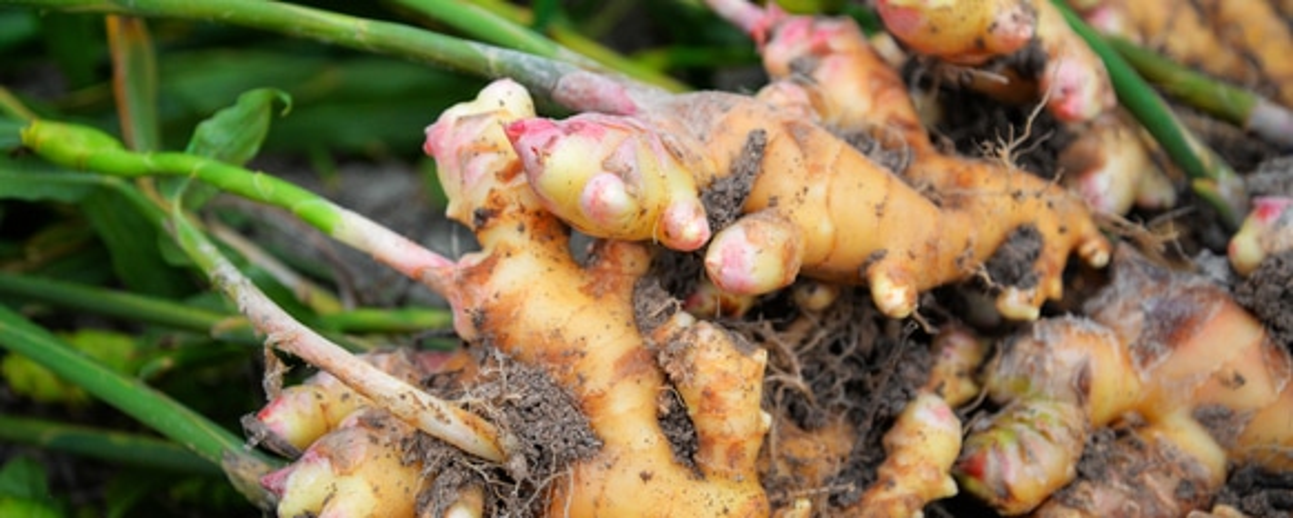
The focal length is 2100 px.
Query: How big is the pink ginger bud @ (x=612, y=178) along its longest side?
Result: 4.4 cm
Query: How big is the ginger root @ (x=805, y=196) along its longest side?
Result: 13.1 cm
Query: How wide is the pink ginger bud @ (x=612, y=178), so I know how far to open the claw?
Result: 2.5 cm
